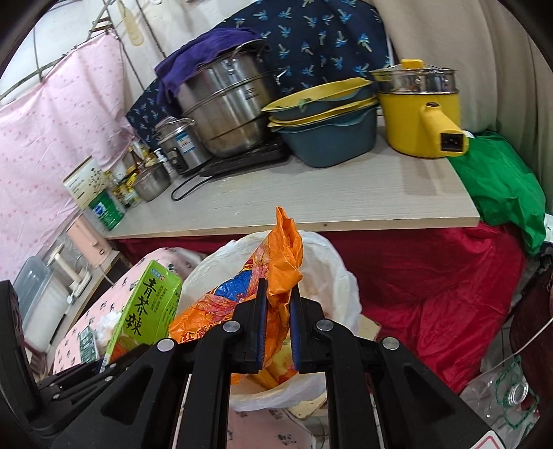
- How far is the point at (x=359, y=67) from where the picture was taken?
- about 0.453 m
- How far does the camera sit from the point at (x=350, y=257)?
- about 0.452 m
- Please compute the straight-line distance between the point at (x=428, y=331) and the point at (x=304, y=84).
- about 0.948 m
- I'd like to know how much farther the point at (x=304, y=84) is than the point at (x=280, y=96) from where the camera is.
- about 0.175 m
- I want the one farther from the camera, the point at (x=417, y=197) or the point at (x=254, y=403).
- the point at (x=417, y=197)
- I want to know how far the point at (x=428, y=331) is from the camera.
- about 0.473 m
